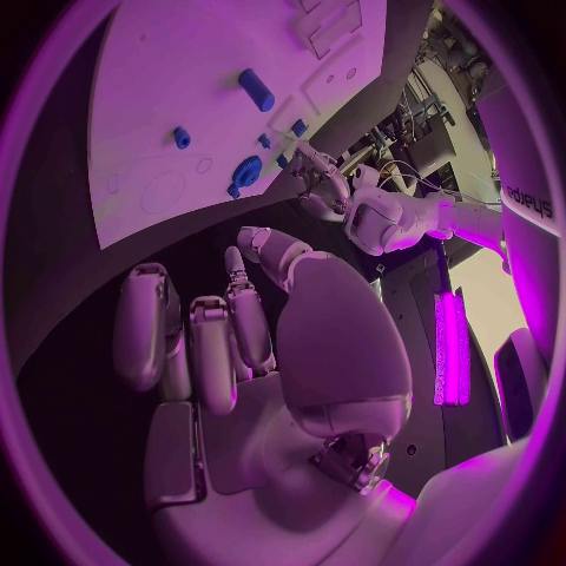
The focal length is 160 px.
### Estimate the camera's range to pixel <261, 159>.
26.6 cm

### Please report the distance between the lens and the gear at <245, 173>.
25.2 cm

### Guess how far pixel <333, 116> is from the lens.
27.1 cm

### Kindly provide the distance between pixel <244, 151> and the gear at <245, 173>.
3.9 cm

### Please report the distance between the lens and pixel <337, 126>.
33.4 cm

### Would pixel <159, 173> be more than 32 cm from the camera in this shot? Write 1 for yes and 0 for no.
0

### Is pixel <244, 151> set back farther from the camera than pixel <282, 142>? Write 1 for yes and 0 for no.
0

### Check: pixel <393, 287> nearer than 400 cm to camera? Write 1 for yes and 0 for no.
1

